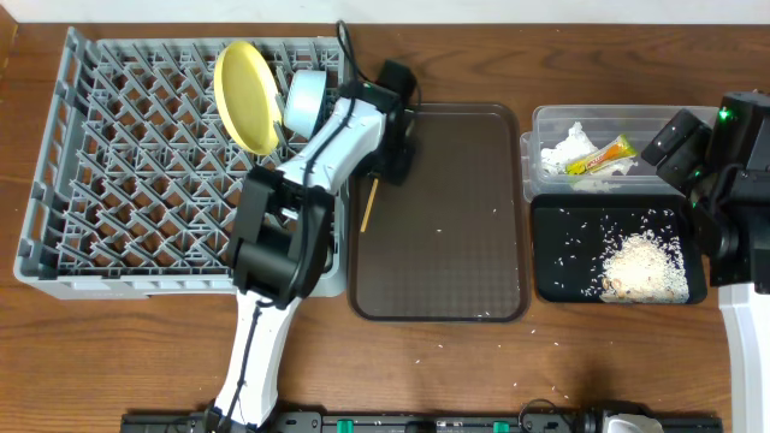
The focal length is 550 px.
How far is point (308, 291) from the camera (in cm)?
60.2
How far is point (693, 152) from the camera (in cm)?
57.3
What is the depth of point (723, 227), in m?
0.427
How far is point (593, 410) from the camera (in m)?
0.712
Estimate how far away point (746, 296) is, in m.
0.415
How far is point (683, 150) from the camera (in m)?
0.576
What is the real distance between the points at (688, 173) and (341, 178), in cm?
37.3
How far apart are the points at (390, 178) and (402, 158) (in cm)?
4.0
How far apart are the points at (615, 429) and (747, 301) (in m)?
0.302
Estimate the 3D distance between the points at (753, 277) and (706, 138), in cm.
20.9
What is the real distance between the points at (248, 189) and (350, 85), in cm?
22.9
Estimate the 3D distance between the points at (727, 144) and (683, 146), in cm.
10.9
